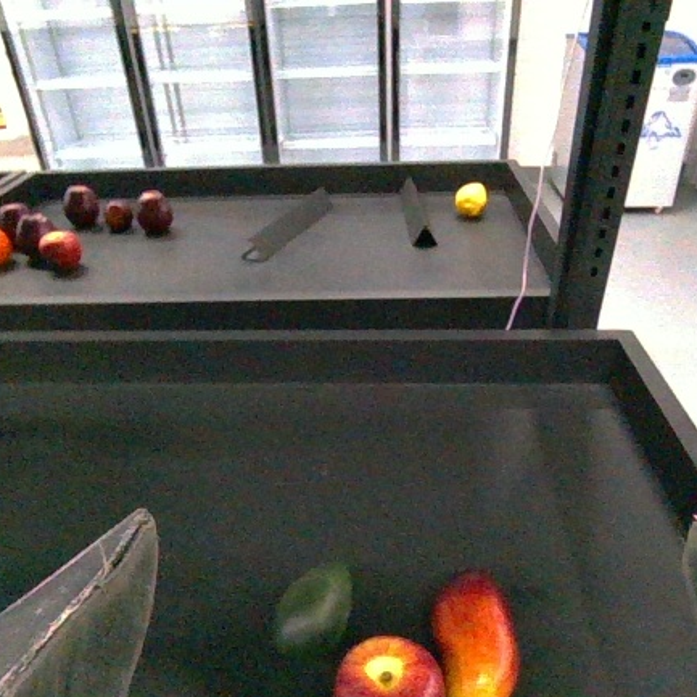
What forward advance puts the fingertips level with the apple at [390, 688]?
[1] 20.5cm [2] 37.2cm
[1] 20.5cm
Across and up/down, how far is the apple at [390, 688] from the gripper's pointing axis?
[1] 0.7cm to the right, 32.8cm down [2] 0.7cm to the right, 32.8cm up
[1] 0.7cm to the right, 32.8cm down
